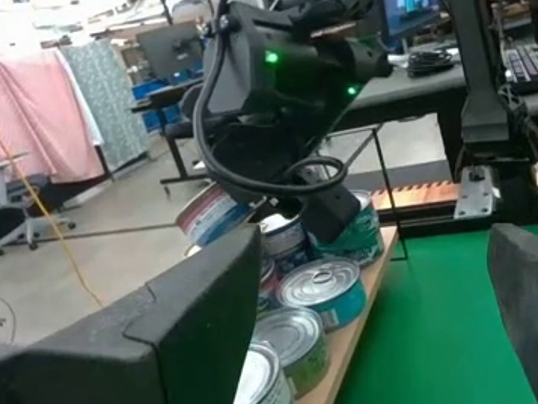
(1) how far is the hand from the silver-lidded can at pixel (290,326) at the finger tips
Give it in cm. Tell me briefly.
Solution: Roughly 34 centimeters.
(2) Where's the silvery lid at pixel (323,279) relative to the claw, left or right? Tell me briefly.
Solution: Should be left.
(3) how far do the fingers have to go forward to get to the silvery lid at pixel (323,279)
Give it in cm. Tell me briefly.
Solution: 32 centimeters or so.
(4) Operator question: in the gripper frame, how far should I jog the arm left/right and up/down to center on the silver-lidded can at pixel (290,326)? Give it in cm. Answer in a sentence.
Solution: Move the gripper 5 centimeters left and 22 centimeters down.
